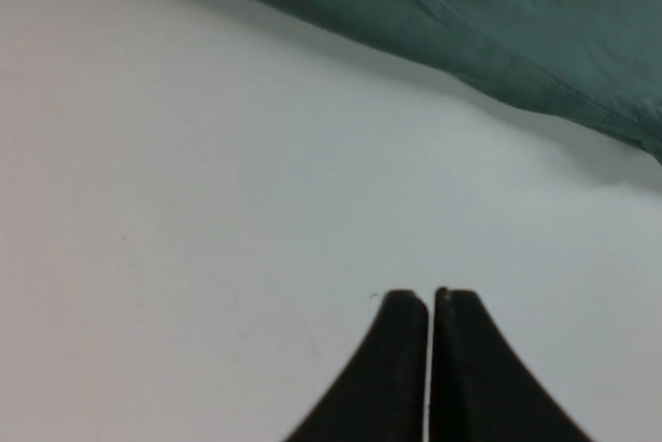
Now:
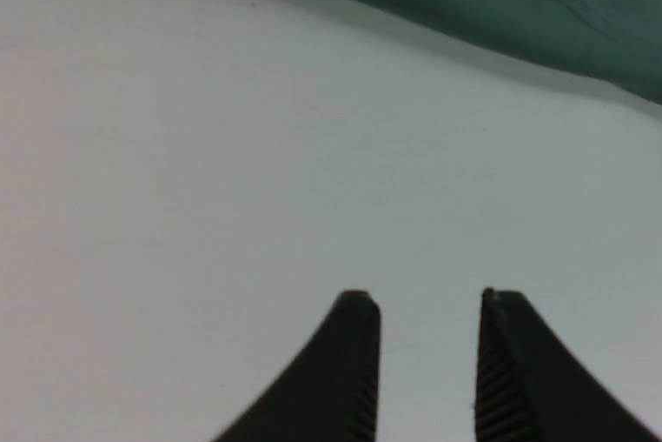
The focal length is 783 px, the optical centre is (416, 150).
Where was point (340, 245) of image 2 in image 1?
[244, 123]
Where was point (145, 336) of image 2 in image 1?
[33, 176]
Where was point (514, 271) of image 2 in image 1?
[413, 177]
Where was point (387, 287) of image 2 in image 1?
[287, 171]
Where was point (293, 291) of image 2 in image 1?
[192, 158]
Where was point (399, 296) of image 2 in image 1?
[298, 181]
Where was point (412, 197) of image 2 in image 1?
[320, 90]
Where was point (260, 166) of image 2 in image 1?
[170, 32]
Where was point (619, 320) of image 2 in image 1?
[509, 239]
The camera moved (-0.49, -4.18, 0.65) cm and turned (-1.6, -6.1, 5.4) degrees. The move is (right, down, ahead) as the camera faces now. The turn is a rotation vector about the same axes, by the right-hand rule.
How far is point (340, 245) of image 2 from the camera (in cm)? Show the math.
Match in image 1: (244, 123)
Lens distortion: small
With the camera's turn undone = (244, 123) rotated by (1.6, 6.1, -5.4) degrees = (327, 114)
Parallax in y = 114 - 245 = -131 px
Pixels from centre = 114 - 150 = -36 px
Depth = (focal length · move down - pixels from centre · move ahead) / parallax = (783 · (-4.18) - (-36) · 0.65) / (-131) = (-3272.94 - (-23.4)) / (-131) = -3249.54 / (-131) = 24.8 cm
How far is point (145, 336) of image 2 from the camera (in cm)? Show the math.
Match in image 1: (33, 176)
Lens distortion: small
With the camera's turn undone = (33, 176) rotated by (1.6, 6.1, -5.4) degrees = (135, 184)
Parallax in y = 184 - 336 = -152 px
Pixels from centre = 184 - 150 = 34 px
Depth = (focal length · move down - pixels from centre · move ahead) / parallax = (783 · (-4.18) - 34 · 0.65) / (-152) = (-3272.94 - 22.1) / (-152) = -3295.04 / (-152) = 21.7 cm
